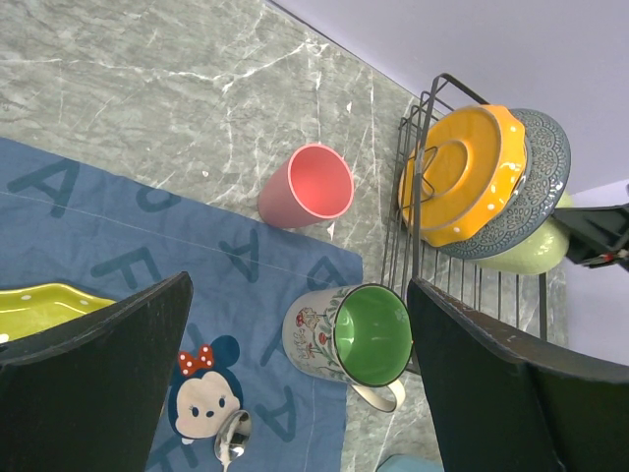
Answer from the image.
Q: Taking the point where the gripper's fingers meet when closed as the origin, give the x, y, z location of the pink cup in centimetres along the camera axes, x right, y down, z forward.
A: (0.1, -7.3, 30.1)
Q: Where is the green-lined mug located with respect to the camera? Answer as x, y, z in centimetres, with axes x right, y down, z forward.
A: (4.1, 11.8, 47.0)
